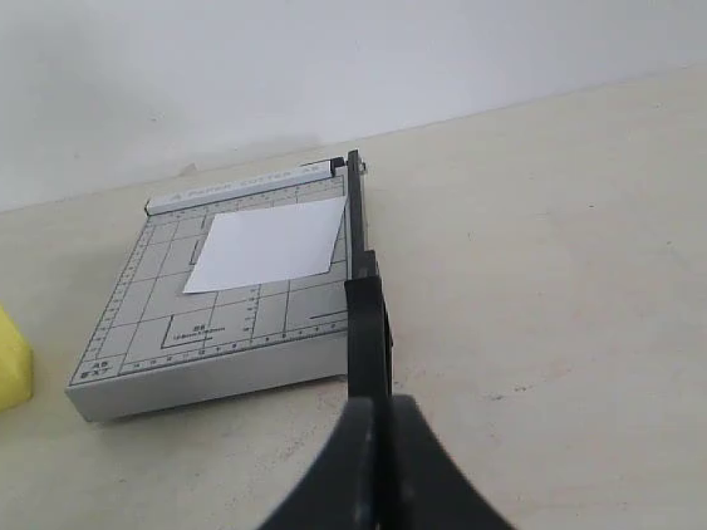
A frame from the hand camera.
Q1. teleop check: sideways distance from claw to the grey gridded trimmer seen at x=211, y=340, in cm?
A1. It comes to 10.0 cm left.

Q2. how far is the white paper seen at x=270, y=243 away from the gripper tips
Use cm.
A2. Around 34.3 cm to the white paper seen at x=270, y=243.

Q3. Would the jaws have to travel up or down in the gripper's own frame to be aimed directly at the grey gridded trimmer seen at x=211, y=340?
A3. For pointing at the grey gridded trimmer seen at x=211, y=340, the required vertical shift in the end effector's frame is down.

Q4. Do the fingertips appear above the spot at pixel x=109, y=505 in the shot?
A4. Yes.

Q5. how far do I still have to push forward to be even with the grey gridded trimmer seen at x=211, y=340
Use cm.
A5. I'd say 23.5 cm.

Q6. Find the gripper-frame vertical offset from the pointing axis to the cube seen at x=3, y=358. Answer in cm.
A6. In the tool frame, the vertical correction needed to align with the cube seen at x=3, y=358 is 12.1 cm down.

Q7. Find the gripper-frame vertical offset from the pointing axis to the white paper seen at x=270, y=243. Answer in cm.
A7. For the arm to point straight at the white paper seen at x=270, y=243, its up/down shift in the gripper frame is 6.3 cm down.

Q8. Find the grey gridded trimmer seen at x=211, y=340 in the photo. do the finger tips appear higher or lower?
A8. In the photo, the finger tips appear lower than the grey gridded trimmer seen at x=211, y=340.

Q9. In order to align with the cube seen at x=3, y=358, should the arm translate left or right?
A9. Left, that's it.

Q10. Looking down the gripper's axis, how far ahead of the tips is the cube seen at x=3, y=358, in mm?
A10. 262 mm more.

